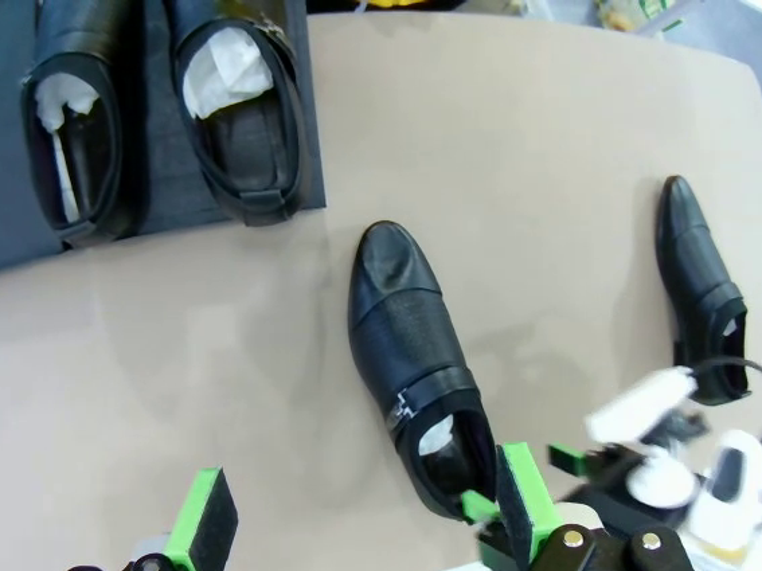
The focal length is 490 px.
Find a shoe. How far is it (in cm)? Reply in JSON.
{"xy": [406, 349], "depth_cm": 40.2}
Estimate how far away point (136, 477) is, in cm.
42.7
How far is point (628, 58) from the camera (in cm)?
48.2
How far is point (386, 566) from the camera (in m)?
0.47
